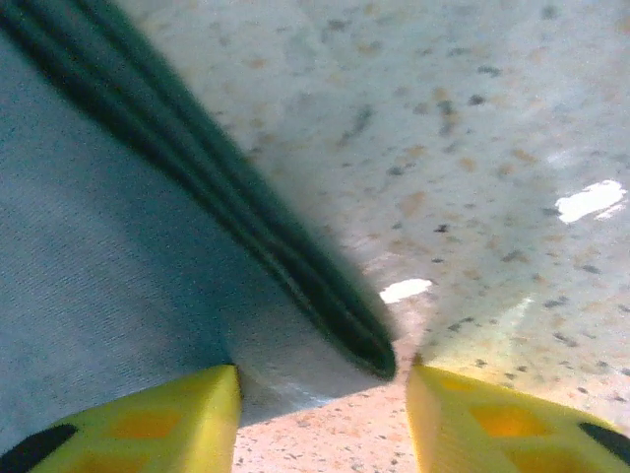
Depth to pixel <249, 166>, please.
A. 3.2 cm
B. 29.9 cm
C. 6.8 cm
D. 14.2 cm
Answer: C
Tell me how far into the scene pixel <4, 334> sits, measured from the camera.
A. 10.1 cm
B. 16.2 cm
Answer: A
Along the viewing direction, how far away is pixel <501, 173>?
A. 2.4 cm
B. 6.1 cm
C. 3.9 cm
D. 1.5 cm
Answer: B
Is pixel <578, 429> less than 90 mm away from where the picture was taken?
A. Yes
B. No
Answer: A
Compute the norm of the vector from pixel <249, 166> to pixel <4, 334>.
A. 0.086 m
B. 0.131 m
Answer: A
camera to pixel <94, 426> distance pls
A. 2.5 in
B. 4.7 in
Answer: A
